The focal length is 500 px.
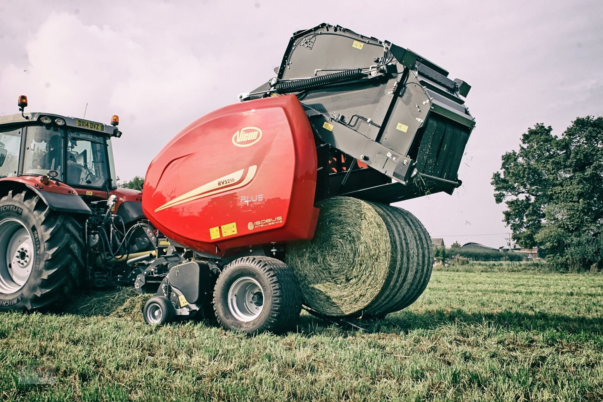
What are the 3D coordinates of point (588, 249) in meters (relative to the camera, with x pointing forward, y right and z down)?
(27.70, 15.75, 2.69)

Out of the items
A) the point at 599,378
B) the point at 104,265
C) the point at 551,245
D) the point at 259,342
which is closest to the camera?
the point at 599,378

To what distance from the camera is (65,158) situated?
709 cm

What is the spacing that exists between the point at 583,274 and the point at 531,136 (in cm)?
1403

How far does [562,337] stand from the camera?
4.98 metres

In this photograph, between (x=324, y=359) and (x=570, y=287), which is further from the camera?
(x=570, y=287)

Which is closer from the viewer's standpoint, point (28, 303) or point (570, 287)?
point (28, 303)

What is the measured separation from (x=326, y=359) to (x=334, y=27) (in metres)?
3.85

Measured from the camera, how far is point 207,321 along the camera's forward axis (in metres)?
5.92

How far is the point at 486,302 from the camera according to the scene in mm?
8711

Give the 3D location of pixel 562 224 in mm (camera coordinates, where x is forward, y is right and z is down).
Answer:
(30594, 15799, 1417)

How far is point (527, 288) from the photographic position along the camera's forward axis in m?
12.7

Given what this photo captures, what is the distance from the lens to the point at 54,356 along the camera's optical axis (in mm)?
3855

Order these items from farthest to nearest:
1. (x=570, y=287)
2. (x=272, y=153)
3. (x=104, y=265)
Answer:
1. (x=570, y=287)
2. (x=104, y=265)
3. (x=272, y=153)

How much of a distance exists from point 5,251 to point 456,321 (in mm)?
5773

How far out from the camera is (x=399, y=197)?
250 inches

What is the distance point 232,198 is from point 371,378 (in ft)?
9.09

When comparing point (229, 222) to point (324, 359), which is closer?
point (324, 359)

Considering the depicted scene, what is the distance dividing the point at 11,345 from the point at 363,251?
3.28 m

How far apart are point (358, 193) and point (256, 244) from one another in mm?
1334

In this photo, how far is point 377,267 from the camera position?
200 inches

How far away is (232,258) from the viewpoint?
5926 millimetres

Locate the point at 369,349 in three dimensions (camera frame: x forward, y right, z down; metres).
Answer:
(4.28, 0.58, 1.26)
